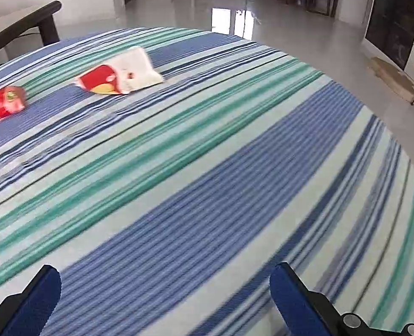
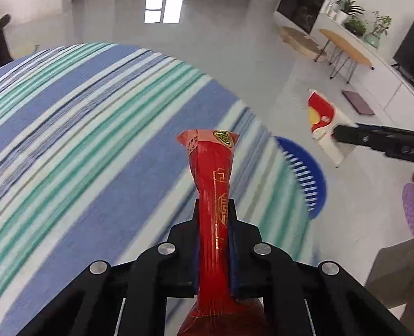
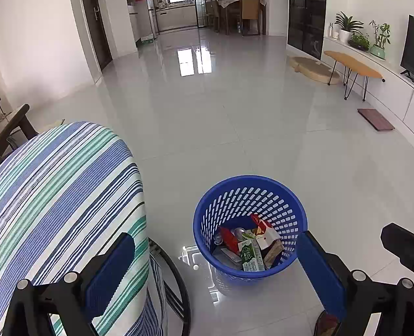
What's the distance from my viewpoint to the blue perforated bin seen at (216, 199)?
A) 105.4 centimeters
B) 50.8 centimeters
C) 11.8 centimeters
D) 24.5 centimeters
B
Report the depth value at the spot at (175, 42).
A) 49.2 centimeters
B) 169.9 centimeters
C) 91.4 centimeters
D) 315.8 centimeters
D
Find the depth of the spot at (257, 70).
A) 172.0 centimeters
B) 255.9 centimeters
A
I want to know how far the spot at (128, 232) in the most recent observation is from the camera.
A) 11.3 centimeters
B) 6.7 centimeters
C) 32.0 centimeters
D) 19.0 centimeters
D
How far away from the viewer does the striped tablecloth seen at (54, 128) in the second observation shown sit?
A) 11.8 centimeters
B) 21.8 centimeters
B
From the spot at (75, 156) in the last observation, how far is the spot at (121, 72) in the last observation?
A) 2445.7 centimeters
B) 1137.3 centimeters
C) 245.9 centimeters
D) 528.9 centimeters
C
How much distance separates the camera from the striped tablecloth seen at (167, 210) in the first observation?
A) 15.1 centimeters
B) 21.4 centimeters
A
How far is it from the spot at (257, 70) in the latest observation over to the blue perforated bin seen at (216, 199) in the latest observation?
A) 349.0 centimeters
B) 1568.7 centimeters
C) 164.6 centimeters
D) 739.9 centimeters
C
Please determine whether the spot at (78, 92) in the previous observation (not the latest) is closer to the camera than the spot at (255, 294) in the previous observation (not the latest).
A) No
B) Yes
A
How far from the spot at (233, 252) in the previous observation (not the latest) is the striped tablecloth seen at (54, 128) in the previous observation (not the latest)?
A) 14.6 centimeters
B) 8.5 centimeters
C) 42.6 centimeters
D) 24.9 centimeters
D
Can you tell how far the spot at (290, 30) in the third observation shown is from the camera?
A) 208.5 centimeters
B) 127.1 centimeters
A
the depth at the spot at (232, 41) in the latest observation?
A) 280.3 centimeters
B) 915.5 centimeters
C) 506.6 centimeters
A
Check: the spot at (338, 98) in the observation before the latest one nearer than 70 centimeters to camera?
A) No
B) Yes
A
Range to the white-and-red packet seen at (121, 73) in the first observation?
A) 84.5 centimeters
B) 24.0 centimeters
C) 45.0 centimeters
B
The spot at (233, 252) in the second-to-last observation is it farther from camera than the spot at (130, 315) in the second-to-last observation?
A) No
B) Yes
B
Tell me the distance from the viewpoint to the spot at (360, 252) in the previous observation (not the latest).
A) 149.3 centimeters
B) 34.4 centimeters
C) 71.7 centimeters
C
